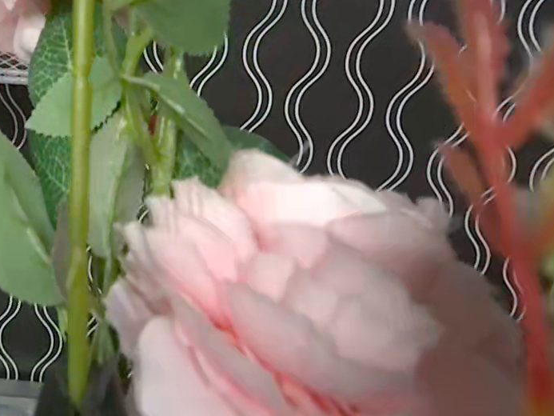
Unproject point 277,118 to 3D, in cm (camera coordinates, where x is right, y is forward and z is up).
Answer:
(-0.2, 47.8, 7.0)

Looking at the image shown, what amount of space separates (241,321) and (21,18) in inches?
4.37

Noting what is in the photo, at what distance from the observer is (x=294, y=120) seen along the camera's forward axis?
48.2 centimetres

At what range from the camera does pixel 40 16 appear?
0.479ft

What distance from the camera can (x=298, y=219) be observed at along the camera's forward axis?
10.1 centimetres

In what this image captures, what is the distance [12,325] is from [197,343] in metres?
0.47

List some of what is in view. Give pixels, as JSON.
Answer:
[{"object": "upright green stem", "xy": [85, 45]}]

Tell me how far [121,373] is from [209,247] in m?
0.04

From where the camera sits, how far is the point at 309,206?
102 mm

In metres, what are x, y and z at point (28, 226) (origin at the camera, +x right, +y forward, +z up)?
(-0.065, 0.137, -0.006)

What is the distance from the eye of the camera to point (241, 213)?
0.10 metres

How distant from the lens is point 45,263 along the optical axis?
0.14 metres

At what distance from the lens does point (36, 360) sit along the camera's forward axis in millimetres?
515

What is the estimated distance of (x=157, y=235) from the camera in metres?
0.11
